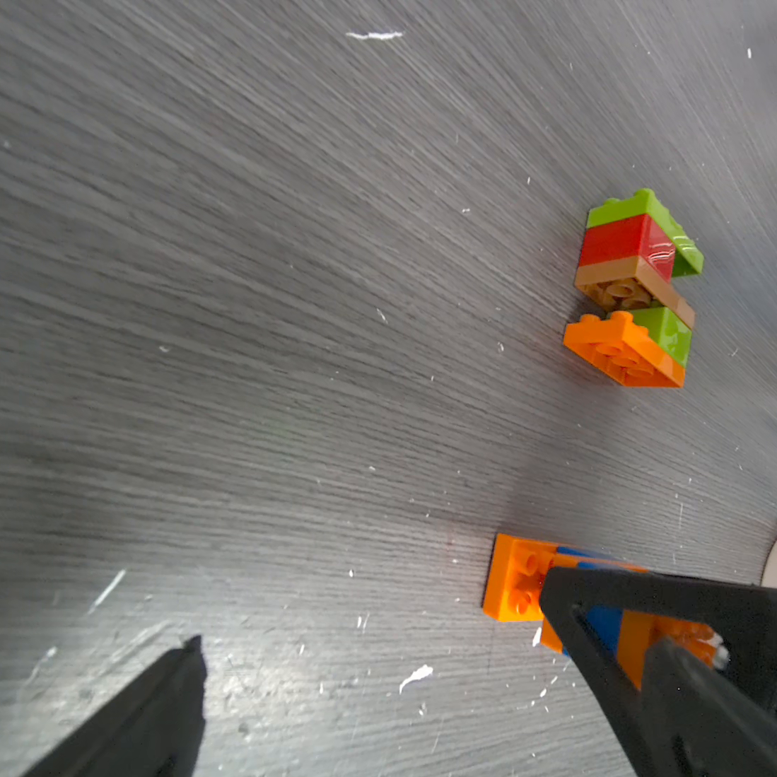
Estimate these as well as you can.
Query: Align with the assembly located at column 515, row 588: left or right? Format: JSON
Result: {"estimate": "right"}
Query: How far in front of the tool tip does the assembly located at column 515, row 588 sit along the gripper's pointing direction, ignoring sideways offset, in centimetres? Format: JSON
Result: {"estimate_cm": 8.2}
